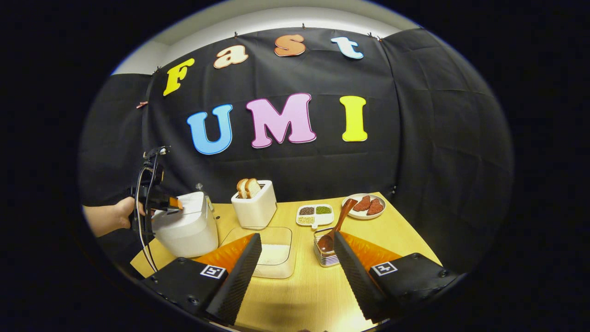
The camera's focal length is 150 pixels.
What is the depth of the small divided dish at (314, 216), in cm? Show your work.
Real size ≈ 16.2 cm
Opposite edges: (295, 217), (333, 216)
Size in the image = √((333 − 295)² + (217 − 216)²) = 38 px
Depth = focal length × real size ÷ size in the image = 150 × 16.2 ÷ 38 = 63.9 cm
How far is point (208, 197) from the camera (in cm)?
71.4
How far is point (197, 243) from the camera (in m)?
0.351
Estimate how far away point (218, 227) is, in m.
0.578
